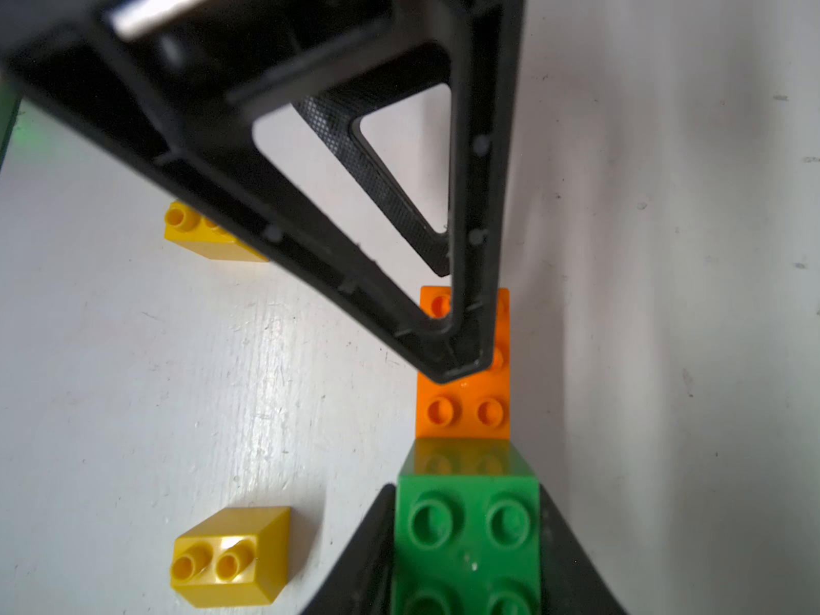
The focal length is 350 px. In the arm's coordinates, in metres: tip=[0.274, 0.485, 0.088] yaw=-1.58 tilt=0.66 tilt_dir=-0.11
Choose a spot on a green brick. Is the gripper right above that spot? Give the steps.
Green brick: at (465, 569)
Going straight down, the gripper lands at: (460, 501)
Error right in the picture ≈ -0.001 m
Error up in the picture ≈ -0.005 m
Picture right, in the arm's axes = (cos(yaw), sin(yaw)) = (cos(-1.58), sin(-1.58)) = (-0.009, -1.000)
Picture up, in the arm's axes = (-sin(yaw), cos(yaw)) = (1.000, -0.009)
Move = error right × picture right + error up × picture up = -0.001 × (-0.009, -1.000) + (-0.005) × (1.000, -0.009) = (-0.005, 0.001) m
Goal = tip + move = (0.274, 0.485) + (-0.005, 0.001) = (0.269, 0.486) m
Distance to move = √((-0.005)² + 0.001²) = 0.005 m
Lined up (within 0.02 m)? 0.005 < 0.02, so yes
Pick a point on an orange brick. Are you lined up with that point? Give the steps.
Orange brick: at (462, 408)
Going straight down, the gripper lands at: (460, 501)
Error right in the picture ≈ 0.002 m
Error up in the picture ≈ 0.022 m
Picture right, in the arm's axes = (cos(yaw), sin(yaw)) = (cos(-1.58), sin(-1.58)) = (-0.009, -1.000)
Picture up, in the arm's axes = (-sin(yaw), cos(yaw)) = (1.000, -0.009)
Move = error right × picture right + error up × picture up = 0.002 × (-0.009, -1.000) + 0.022 × (1.000, -0.009) = (0.022, -0.002) m
Goal = tip + move = (0.274, 0.485) + (0.022, -0.002) = (0.296, 0.483) m
Distance to move = √(0.022² + (-0.002)²) = 0.022 m
Lined up (within 0.02 m)? 0.022 ≥ 0.02, so no
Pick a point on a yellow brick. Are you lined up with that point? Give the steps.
Yellow brick: at (229, 556)
Going straight down, the gripper lands at: (460, 501)
Error right in the picture ≈ -0.085 m
Error up in the picture ≈ -0.032 m
Picture right, in the arm's axes = (cos(yaw), sin(yaw)) = (cos(-1.58), sin(-1.58)) = (-0.009, -1.000)
Picture up, in the arm's axes = (-sin(yaw), cos(yaw)) = (1.000, -0.009)
Move = error right × picture right + error up × picture up = -0.085 × (-0.009, -1.000) + (-0.032) × (1.000, -0.009) = (-0.031, 0.085) m
Goal = tip + move = (0.274, 0.485) + (-0.031, 0.085) = (0.243, 0.570) m
Distance to move = √((-0.031)² + 0.085²) = 0.090 m
Lined up (within 0.02 m)? 0.090 ≥ 0.02, so no
